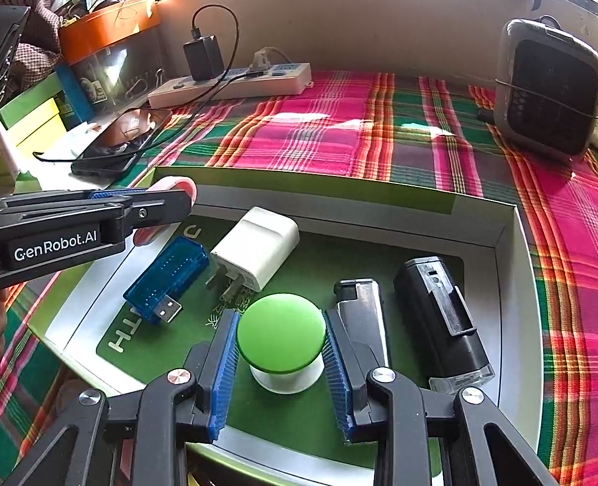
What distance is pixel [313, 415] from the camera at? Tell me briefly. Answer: Somewhere near 11.4 centimetres.
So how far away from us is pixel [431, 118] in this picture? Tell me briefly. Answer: Somewhere near 28.7 centimetres.
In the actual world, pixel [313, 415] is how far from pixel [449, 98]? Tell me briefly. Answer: Looks like 38.8 centimetres.
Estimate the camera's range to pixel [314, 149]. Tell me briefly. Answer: Depth: 25.7 centimetres.
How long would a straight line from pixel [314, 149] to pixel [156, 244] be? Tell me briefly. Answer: Around 15.5 centimetres, point to point.
